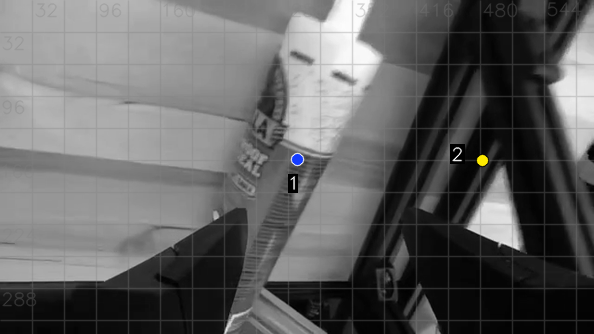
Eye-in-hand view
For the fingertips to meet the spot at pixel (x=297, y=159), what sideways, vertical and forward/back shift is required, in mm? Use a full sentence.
The fingertips will meet the spot at pixel (x=297, y=159) after a gripper-frame move of 13 millimeters left, 9 millimeters up and 42 millimeters forward.

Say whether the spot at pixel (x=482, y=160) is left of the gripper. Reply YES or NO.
NO

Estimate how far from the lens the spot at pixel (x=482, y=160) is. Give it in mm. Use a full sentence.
The estimated depth of the spot at pixel (x=482, y=160) from the camera is 216 millimeters.

